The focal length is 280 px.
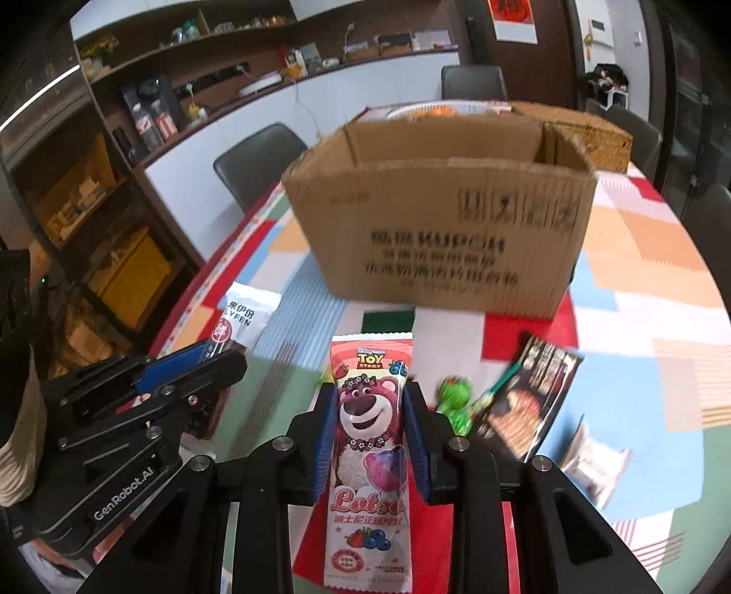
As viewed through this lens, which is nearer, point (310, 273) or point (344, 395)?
point (344, 395)

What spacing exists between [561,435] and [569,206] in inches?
6.44

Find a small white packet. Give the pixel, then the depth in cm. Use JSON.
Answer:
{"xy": [590, 466], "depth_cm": 12.5}

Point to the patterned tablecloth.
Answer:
(640, 320)

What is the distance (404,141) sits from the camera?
263mm

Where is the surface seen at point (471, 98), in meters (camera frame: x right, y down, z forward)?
(0.560, -1.191, 1.131)

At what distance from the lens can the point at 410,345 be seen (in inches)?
4.86

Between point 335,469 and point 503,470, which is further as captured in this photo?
point 335,469

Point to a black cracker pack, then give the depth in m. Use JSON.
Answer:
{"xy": [530, 402], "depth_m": 0.176}

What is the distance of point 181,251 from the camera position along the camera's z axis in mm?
941

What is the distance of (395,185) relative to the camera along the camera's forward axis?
168 millimetres

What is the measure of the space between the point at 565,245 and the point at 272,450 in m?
0.201

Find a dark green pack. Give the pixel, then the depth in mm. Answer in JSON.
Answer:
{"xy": [389, 320], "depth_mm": 265}

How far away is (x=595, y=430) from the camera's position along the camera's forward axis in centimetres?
15.6

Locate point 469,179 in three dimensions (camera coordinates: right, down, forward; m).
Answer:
(0.060, -0.081, 0.147)

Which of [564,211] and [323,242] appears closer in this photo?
[564,211]

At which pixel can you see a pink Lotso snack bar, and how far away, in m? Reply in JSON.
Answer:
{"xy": [371, 439], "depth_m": 0.101}

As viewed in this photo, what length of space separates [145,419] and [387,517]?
9.8 cm

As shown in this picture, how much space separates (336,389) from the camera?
0.110 metres

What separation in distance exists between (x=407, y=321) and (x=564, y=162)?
8.16 inches

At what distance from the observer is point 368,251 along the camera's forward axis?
0.226 meters

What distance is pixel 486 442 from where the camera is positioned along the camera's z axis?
0.170 m
